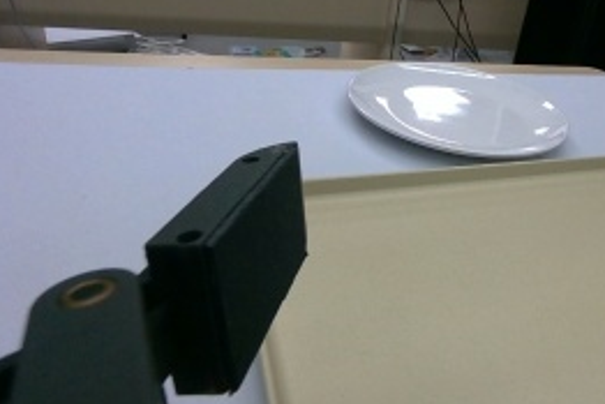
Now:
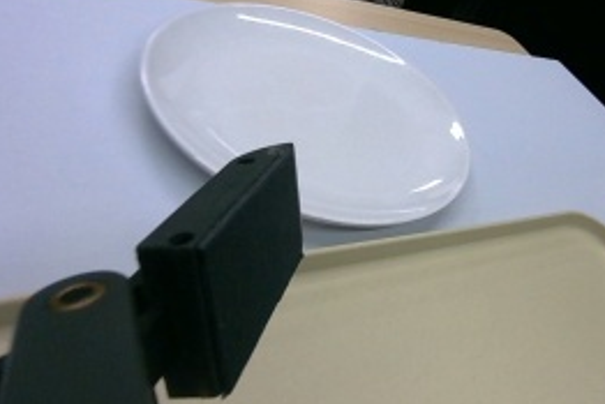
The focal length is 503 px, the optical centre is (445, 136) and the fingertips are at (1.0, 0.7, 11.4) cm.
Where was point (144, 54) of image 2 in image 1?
[349, 87]
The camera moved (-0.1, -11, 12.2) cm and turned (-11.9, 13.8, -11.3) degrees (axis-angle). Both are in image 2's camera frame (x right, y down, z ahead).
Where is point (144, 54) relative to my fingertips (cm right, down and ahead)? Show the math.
Same point in image 1: (349, 87)
Lens distortion: small
Without the rotation = (349, 87) rotated by (11.9, -13.8, 11.3) degrees = (231, -64)
Disparity in y = -64 - 54 = -118 px
Pixels from centre = -64 - 136 = -200 px
Depth = (focal length * move down - pixels from centre * move ahead) / disparity = (503 * (-11) - (-200) * 12.2) / (-118) = (-5533 - (-2440)) / (-118) = -3093 / (-118) = 26.2 cm
Right of the camera = (x - centre x) * depth / focal length = (144 - 445) * 26.2 / 503 = -15.7 cm
Down from the camera = (y - centre y) * depth / focal length = (54 - 136) * 26.2 / 503 = -4.3 cm
From the fingertips = (right, down, depth) - fingertips = (-15.7, -4.3, 26.2) - (1.0, 0.7, 11.4) = (-16.7, -5.0, 14.8) cm
Between the fingers? no
